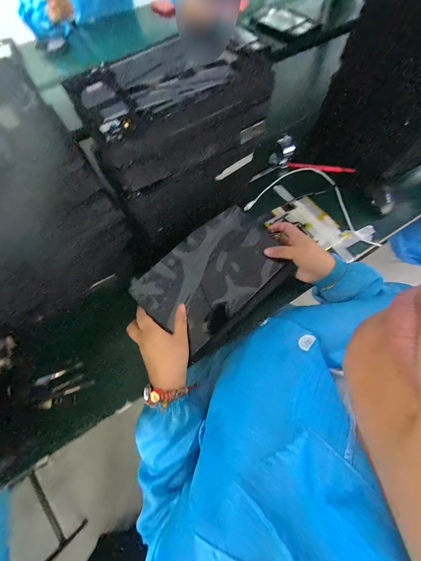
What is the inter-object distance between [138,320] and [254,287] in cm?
19.4

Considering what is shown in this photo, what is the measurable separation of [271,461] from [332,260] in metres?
0.29

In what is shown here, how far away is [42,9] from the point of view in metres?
0.83

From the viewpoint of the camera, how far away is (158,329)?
32.5cm

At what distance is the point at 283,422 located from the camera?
7.45 inches

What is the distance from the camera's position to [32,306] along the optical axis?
11.65 inches

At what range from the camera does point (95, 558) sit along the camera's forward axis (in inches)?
20.95

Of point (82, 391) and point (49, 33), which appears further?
point (49, 33)

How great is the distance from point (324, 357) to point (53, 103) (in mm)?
454

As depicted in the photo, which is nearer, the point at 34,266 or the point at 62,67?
the point at 34,266

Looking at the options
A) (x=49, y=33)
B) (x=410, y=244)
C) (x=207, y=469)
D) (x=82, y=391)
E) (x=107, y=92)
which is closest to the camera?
(x=207, y=469)

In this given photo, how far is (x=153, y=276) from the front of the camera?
0.37 m

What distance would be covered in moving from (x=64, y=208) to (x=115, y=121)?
126mm

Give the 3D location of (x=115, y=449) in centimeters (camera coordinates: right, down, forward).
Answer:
(-47.6, 84.9, 108.8)

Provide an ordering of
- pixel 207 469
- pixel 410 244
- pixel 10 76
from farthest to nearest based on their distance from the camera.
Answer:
pixel 410 244 → pixel 10 76 → pixel 207 469

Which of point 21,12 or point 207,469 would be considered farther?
point 21,12

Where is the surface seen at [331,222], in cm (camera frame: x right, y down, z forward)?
(25.5, -12.3, 45.9)

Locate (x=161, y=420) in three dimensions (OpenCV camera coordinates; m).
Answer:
(-0.062, 0.176, 0.272)

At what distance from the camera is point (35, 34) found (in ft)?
2.94

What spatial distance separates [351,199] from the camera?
62.0 centimetres

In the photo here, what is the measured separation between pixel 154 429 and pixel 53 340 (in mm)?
198

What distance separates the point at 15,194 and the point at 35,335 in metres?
0.18

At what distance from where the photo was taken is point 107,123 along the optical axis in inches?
9.86
